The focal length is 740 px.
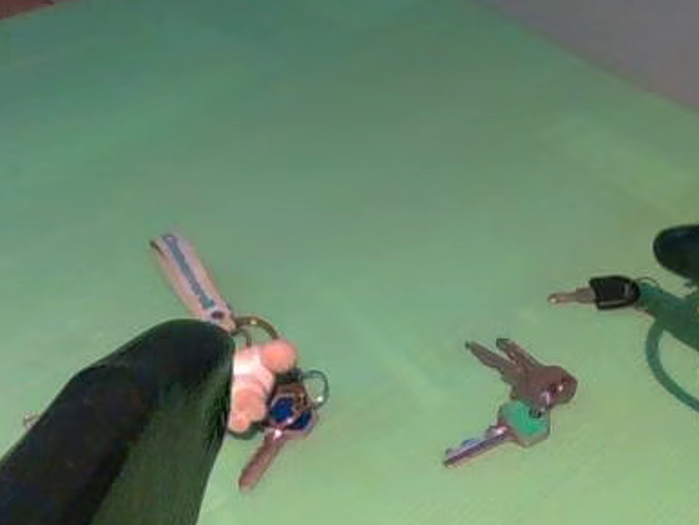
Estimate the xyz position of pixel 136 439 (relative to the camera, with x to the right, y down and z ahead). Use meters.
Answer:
(-0.020, 0.017, 0.070)

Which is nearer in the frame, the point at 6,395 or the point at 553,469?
the point at 553,469

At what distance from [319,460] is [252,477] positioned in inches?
1.09

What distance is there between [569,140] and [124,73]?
0.302 m

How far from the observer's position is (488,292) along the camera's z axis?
364mm

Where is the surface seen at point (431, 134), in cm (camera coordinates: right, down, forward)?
(5.2, -7.8, 45.6)

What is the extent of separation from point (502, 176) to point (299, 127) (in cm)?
13.1

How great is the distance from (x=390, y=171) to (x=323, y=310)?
11.3 centimetres

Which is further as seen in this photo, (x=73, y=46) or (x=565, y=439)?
(x=73, y=46)

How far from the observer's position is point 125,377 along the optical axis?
0.258ft

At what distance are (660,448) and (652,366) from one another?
0.140ft

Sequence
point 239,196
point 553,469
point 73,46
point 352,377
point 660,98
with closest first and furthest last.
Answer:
point 553,469 < point 352,377 < point 239,196 < point 660,98 < point 73,46

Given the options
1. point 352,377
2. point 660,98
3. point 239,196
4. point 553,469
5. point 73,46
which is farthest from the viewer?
point 73,46

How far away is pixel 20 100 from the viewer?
19.65 inches

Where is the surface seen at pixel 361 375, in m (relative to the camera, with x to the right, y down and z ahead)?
(0.006, 0.052, 0.332)

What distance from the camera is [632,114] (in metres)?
0.462

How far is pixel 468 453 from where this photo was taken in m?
0.302

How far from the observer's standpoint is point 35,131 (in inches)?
18.66

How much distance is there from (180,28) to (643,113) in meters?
0.337

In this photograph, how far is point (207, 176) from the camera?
43.6 centimetres

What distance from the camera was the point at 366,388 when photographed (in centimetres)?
32.7

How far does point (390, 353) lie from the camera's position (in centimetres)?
34.0

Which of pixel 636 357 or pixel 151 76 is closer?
pixel 636 357
